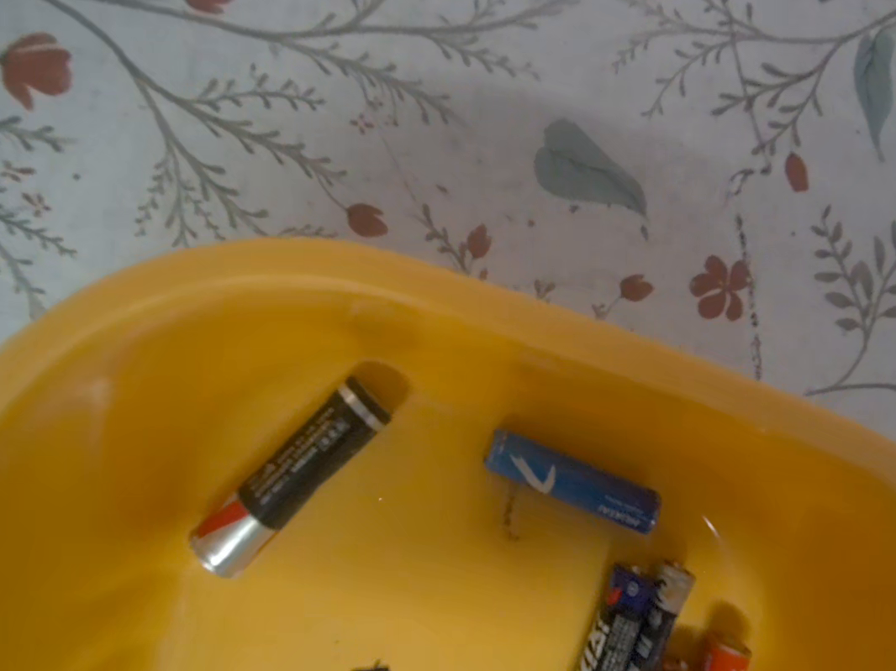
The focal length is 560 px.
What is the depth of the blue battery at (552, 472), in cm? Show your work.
Real size ≈ 4.3 cm
Endpoints: (491, 447), (656, 516)
Apparent size = sqrt((656 - 491)^2 + (516 - 447)^2) = 179 px
Distance = focal length * real size / apparent size = 560 * 4.3 / 179 = 13.5 cm
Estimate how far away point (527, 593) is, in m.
0.143
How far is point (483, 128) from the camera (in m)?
0.146
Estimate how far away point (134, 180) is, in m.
0.136
